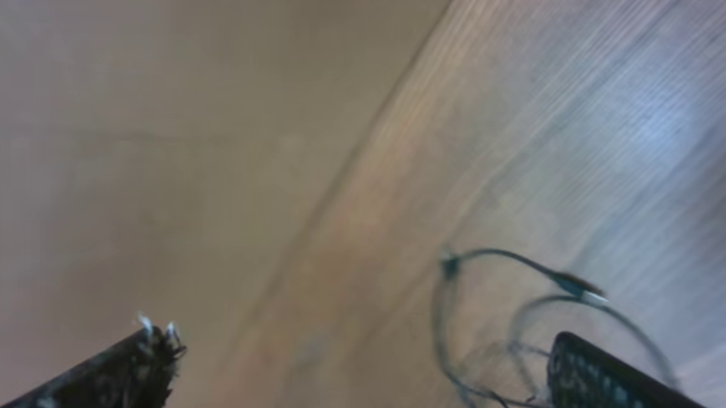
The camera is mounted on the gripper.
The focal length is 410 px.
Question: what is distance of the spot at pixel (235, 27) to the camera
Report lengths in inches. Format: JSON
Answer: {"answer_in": 11.8}

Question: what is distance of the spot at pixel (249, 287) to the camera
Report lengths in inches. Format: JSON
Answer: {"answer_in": 24.2}

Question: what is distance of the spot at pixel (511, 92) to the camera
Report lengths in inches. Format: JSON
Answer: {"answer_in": 15.3}

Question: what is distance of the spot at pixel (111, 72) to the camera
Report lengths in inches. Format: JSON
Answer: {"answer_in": 10.6}

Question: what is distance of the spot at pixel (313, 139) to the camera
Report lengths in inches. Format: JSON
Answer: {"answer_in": 17.8}

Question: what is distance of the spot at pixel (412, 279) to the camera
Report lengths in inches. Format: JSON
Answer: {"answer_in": 18.8}

